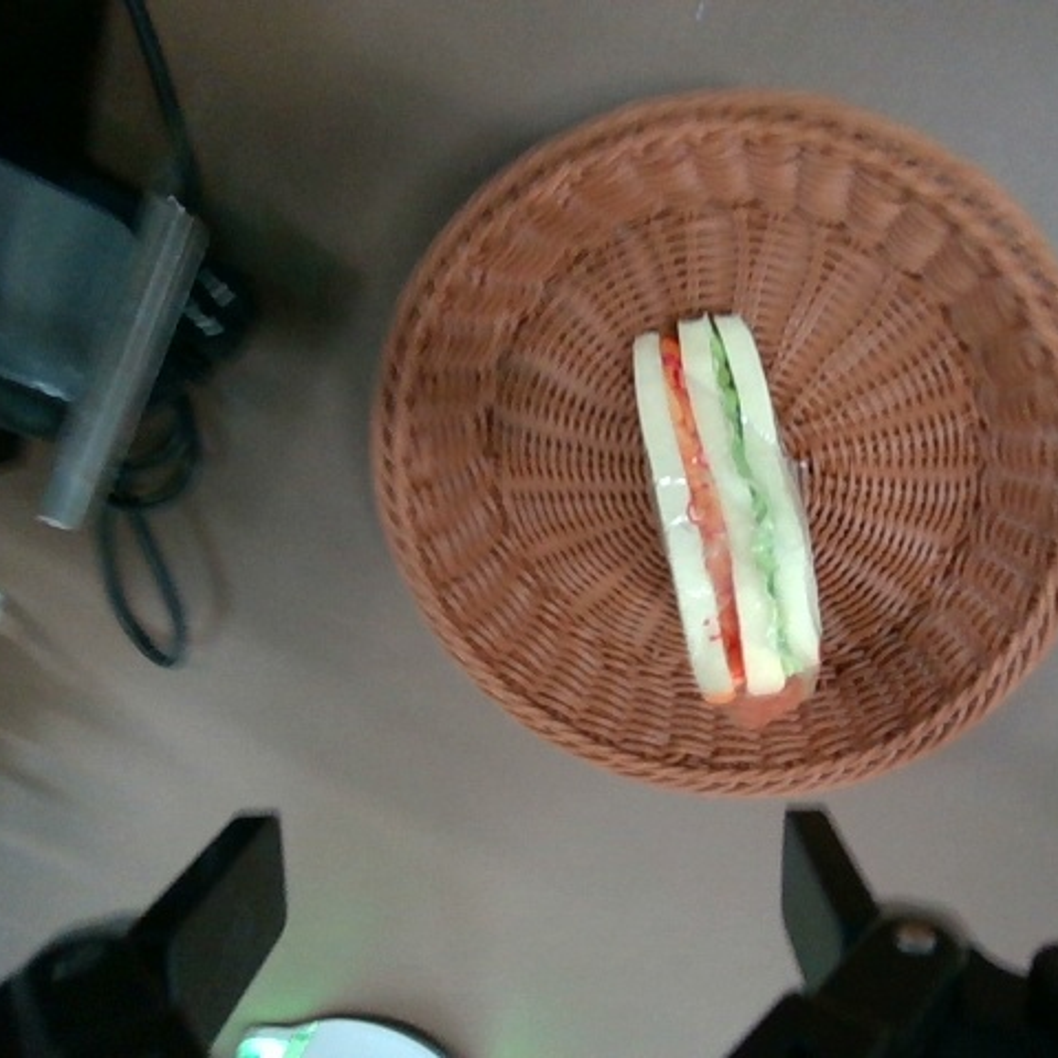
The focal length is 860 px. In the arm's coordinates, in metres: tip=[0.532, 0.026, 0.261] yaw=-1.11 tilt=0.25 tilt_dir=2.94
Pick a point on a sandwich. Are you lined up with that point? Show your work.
Sandwich: pixel (730, 510)
Where the gripper would land: (684, 518)
Gap right in the picture ≈ 0.017 m
Gap up in the picture ≈ 0.005 m
Picture right, in the arm's axes = (cos(yaw), sin(yaw)) = (cos(-1.11), sin(-1.11)) = (0.445, -0.896)
Picture up, in the arm's axes = (-sin(yaw), cos(yaw)) = (0.896, 0.445)
Move = gap right × picture right + gap up × picture up = 0.017 × (0.445, -0.896) + 0.005 × (0.896, 0.445) = (0.012, -0.013) m
Goal = tip + move = (0.532, 0.026) + (0.012, -0.013) = (0.544, 0.013) m
Distance to move = √(0.012² + (-0.013)²) = 0.018 m
Lined up (within 0.02 m)? 0.018 < 0.02, so yes
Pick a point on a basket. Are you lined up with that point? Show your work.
Basket: pixel (977, 333)
Where the gripper would land: (684, 518)
Gap right in the picture ≈ 0.110 m
Gap up in the picture ≈ 0.062 m
Picture right, in the arm's axes = (cos(yaw), sin(yaw)) = (cos(-1.11), sin(-1.11)) = (0.445, -0.896)
Picture up, in the arm's axes = (-sin(yaw), cos(yaw)) = (0.896, 0.445)
Move = gap right × picture right + gap up × picture up = 0.110 × (0.445, -0.896) + 0.062 × (0.896, 0.445) = (0.105, -0.071) m
Goal = tip + move = (0.532, 0.026) + (0.105, -0.071) = (0.637, -0.045) m
Distance to move = √(0.105² + (-0.071)²) = 0.127 m
Lined up (within 0.02 m)? 0.127 ≥ 0.02, so no
